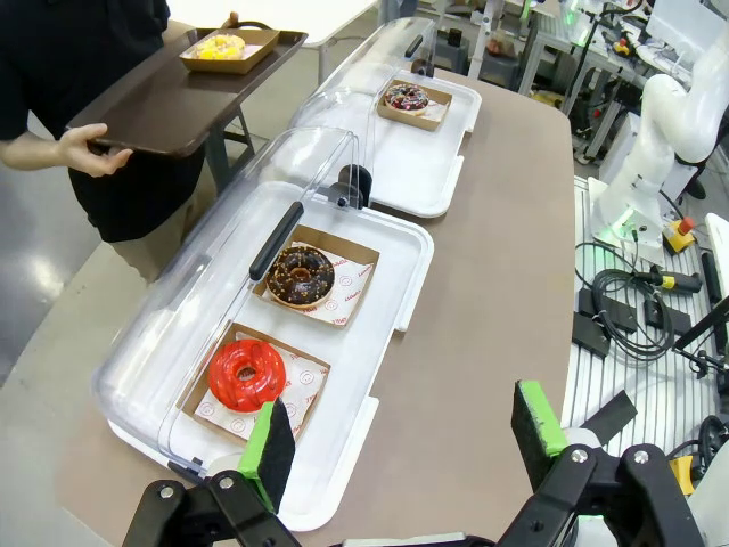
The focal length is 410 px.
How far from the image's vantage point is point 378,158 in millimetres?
735

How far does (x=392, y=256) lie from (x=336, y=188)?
0.132 meters

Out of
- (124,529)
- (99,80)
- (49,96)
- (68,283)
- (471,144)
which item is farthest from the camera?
(68,283)

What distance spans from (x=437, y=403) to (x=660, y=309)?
2.105 feet

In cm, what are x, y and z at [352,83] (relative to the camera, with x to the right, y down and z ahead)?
(-1.7, -29.5, 57.6)

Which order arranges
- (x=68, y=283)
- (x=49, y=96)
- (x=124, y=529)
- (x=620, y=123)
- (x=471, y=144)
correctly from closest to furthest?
(x=124, y=529)
(x=49, y=96)
(x=471, y=144)
(x=68, y=283)
(x=620, y=123)

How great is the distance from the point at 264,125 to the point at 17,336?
63.28 inches

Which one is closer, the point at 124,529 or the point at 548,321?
the point at 124,529

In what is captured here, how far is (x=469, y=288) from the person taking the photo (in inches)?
23.60

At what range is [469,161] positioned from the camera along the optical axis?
0.766 metres

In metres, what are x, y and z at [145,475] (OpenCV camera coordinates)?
(-0.262, 0.235, 0.408)

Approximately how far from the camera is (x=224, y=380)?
451 millimetres

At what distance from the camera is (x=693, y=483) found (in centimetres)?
48.8

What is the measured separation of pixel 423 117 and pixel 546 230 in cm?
32.6

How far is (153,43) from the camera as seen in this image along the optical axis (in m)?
0.559

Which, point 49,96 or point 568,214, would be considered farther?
point 568,214

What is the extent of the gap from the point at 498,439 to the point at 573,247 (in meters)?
0.380

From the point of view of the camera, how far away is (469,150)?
2.580ft

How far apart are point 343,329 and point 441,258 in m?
0.197

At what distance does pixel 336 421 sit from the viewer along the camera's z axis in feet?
1.537

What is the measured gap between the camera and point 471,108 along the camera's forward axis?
0.839 m

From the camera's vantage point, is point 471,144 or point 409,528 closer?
point 409,528

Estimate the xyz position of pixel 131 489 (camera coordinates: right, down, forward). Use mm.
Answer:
(-278, 252, 396)
